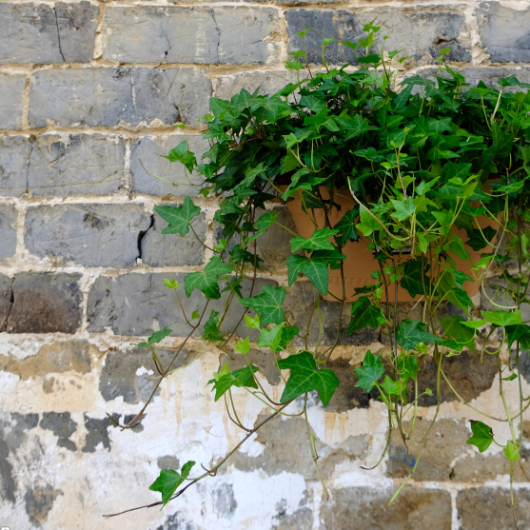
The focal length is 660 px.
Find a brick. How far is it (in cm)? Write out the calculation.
Position in the image: (394, 26)
Endpoints: (289, 31), (468, 37)
Size in the image = sqrt((468 - 289)^2 + (37 - 31)^2) = 179 px
Real size ≈ 25.7 cm
Distance = focal length * real size / size in the image = 660 * 25.7 / 179 = 94.8 cm
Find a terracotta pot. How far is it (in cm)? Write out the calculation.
Position in the image: (363, 254)
Endpoints: (296, 228), (480, 284)
Size in the image = sqrt((480 - 296)^2 + (284 - 228)^2) = 192 px
Real size ≈ 23.1 cm
Distance = focal length * real size / size in the image = 660 * 23.1 / 192 = 79.4 cm
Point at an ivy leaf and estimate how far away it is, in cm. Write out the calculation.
Position in the image: (306, 378)
Endpoints: (279, 363), (334, 390)
Size in the image = sqrt((334 - 279)^2 + (390 - 363)^2) = 61 px
Real size ≈ 6.7 cm
Distance = focal length * real size / size in the image = 660 * 6.7 / 61 = 72.5 cm
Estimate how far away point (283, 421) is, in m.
0.902
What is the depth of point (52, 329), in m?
0.923
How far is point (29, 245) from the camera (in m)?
0.936
